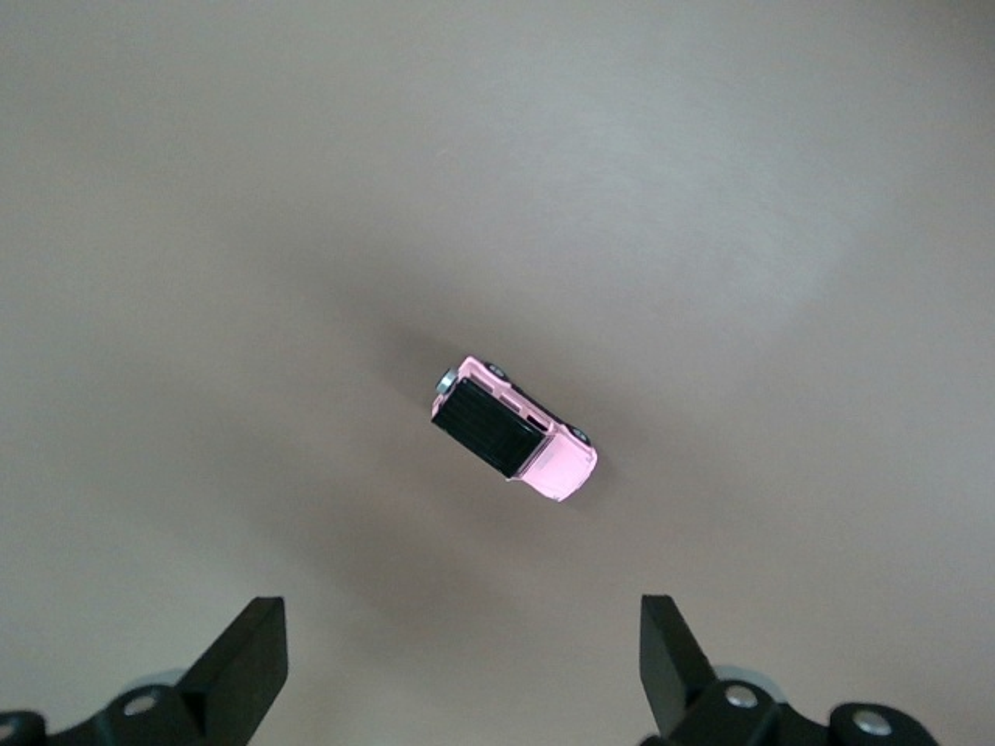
the pink jeep toy end-to-end length:
127 mm.
true width of the pink jeep toy:
56 mm.
camera-to-pink jeep toy distance:
414 mm.
the grey wheel at <451, 373> camera depth:
439 mm.
the pink jeep toy at <478, 407> to the grey wheel at <451, 373> straight line:
40 mm.
